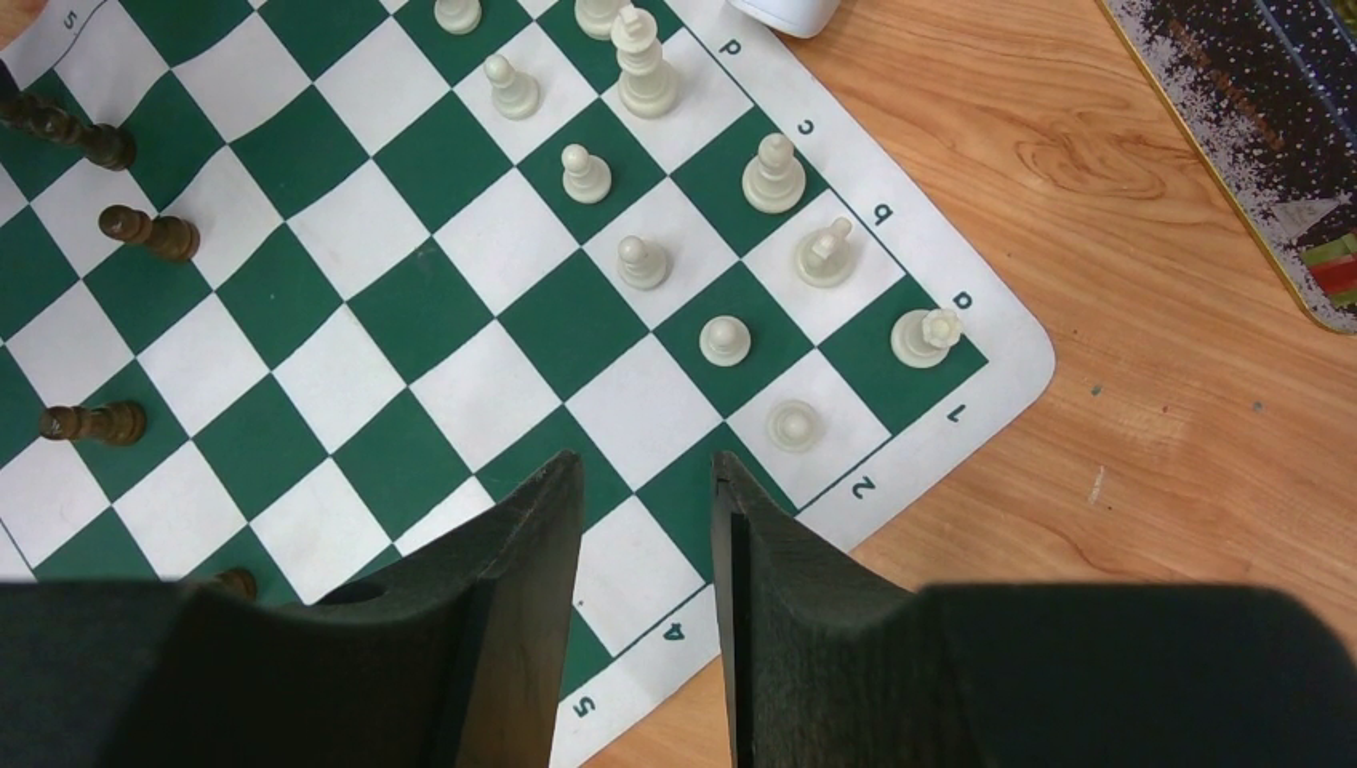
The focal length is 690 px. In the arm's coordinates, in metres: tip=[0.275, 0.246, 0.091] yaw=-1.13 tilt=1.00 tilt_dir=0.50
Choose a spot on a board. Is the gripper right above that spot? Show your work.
Board: pixel (397, 336)
Where the gripper would land: (678, 470)
Offset right in the picture: about -0.095 m
Offset up in the picture: about 0.045 m
Picture right, in the arm's axes = (cos(yaw), sin(yaw)) = (cos(-1.13), sin(-1.13)) = (0.427, -0.904)
Picture up, in the arm's axes = (-sin(yaw), cos(yaw)) = (0.904, 0.427)
Move = offset right * picture right + offset up * picture up = -0.095 * (0.427, -0.904) + 0.045 * (0.904, 0.427) = (0.000, 0.105) m
Goal = tip + move = (0.275, 0.246) + (0.000, 0.105) = (0.275, 0.351) m
Distance to move = sqrt(0.000^2 + 0.105^2) = 0.105 m
Lined up (within 0.02 m)? 0.105 >= 0.02, so no
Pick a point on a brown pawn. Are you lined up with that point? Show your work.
Brown pawn: pixel (162, 232)
Where the gripper would land: (678, 470)
Offset right in the picture: about -0.173 m
Offset up in the picture: about 0.079 m
Picture right, in the arm's axes = (cos(yaw), sin(yaw)) = (cos(-1.13), sin(-1.13)) = (0.427, -0.904)
Picture up, in the arm's axes = (-sin(yaw), cos(yaw)) = (0.904, 0.427)
Move = offset right * picture right + offset up * picture up = -0.173 * (0.427, -0.904) + 0.079 * (0.904, 0.427) = (-0.002, 0.190) m
Goal = tip + move = (0.275, 0.246) + (-0.002, 0.190) = (0.273, 0.436) m
Distance to move = sqrt((-0.002)^2 + 0.190^2) = 0.190 m
Lined up (within 0.02 m)? 0.190 >= 0.02, so no
